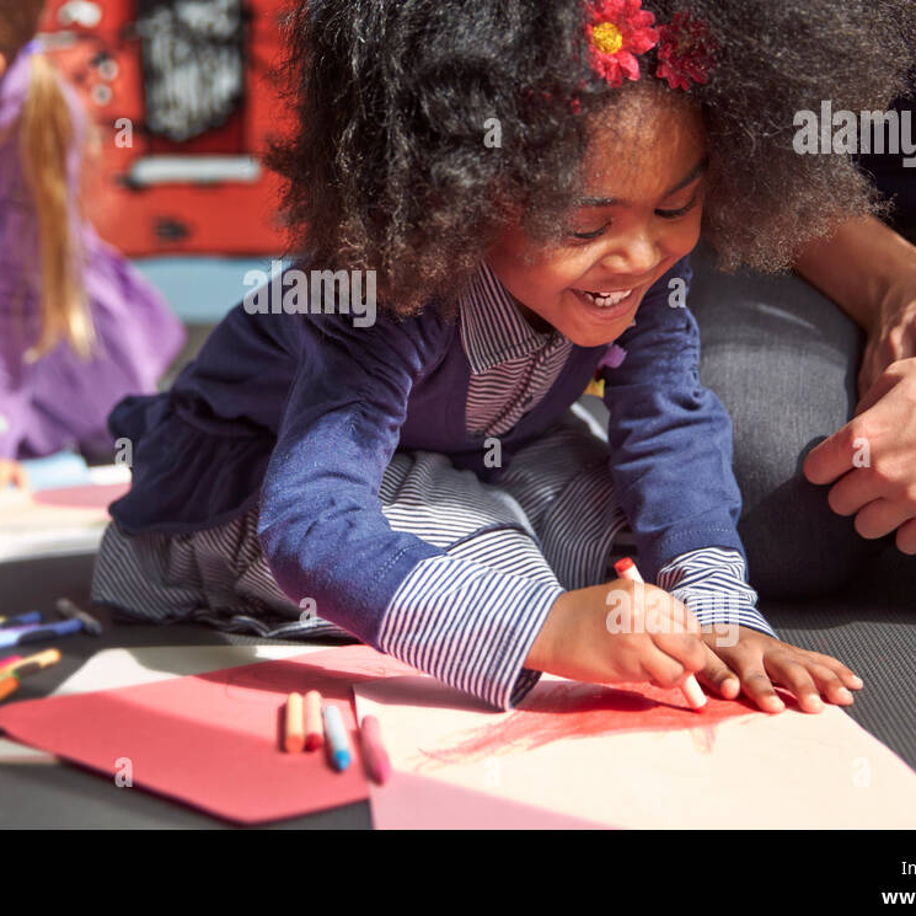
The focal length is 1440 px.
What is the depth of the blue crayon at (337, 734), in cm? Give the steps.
Edge pixels: (330, 703), (343, 772)
True span ~ 5.1 cm
Span in pixels = sqrt((343 - 330)**2 + (772 - 703)**2) = 70 px
Distance = focal length * true span / span in pixels = 1440 * 5.1 / 70 = 104.9 cm
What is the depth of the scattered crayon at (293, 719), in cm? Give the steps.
Edge pixels: (293, 692), (293, 753)
True span ~ 4.5 cm
Span in pixels = 753 - 692 = 61 px
Distance = focal length * true span / span in pixels = 1440 * 4.5 / 61 = 106.2 cm
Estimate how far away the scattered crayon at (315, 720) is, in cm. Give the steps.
Edge pixels: (313, 690), (315, 751)
True span ~ 4.6 cm
Span in pixels = sqrt((315 - 313)**2 + (751 - 690)**2) = 61 px
Distance = focal length * true span / span in pixels = 1440 * 4.6 / 61 = 108.6 cm
